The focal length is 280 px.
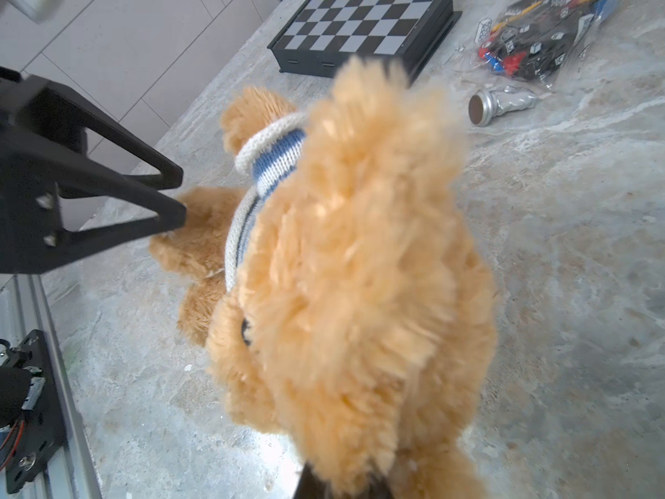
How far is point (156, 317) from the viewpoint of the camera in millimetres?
338

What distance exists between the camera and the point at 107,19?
0.51 metres

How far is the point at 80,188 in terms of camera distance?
0.16m

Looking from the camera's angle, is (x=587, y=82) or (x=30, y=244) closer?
(x=30, y=244)

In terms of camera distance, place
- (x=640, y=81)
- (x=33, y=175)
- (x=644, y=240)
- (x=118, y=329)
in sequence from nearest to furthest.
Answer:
1. (x=33, y=175)
2. (x=644, y=240)
3. (x=640, y=81)
4. (x=118, y=329)

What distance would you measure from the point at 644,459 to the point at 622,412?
2.1 cm

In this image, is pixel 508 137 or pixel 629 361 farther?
pixel 508 137

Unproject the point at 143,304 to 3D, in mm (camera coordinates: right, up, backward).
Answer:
(-241, -66, -358)

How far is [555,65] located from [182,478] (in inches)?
18.49

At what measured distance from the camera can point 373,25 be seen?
36.6 cm

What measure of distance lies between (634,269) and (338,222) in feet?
0.76

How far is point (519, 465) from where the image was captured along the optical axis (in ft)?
0.52

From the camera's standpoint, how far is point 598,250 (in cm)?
19.4

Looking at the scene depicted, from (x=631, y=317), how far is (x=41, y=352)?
2.071ft

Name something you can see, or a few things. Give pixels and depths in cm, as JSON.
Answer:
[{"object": "bag", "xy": [543, 38], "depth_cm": 26.1}]

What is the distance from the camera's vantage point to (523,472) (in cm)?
15.6

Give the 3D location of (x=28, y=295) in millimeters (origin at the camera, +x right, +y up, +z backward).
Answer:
(-524, -73, -485)

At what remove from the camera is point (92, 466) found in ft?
0.91
